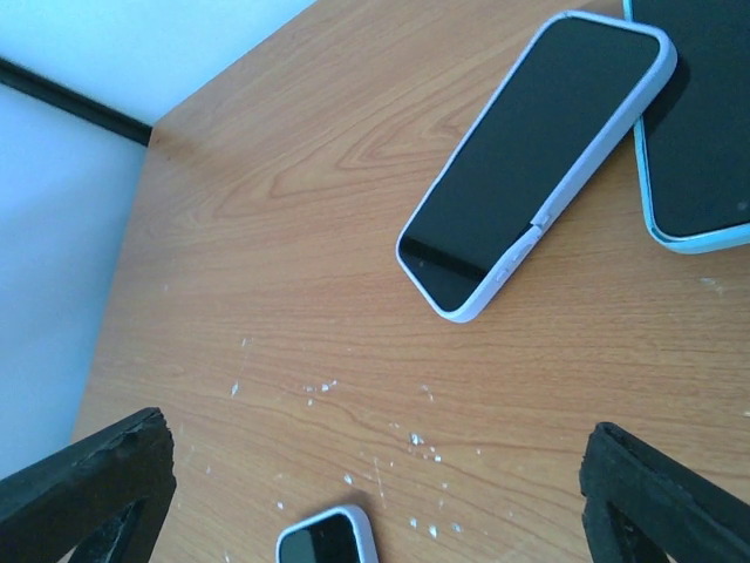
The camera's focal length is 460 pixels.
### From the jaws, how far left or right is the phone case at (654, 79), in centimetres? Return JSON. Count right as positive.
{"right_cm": 10.6}

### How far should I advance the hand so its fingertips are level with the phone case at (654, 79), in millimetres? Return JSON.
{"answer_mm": 125}

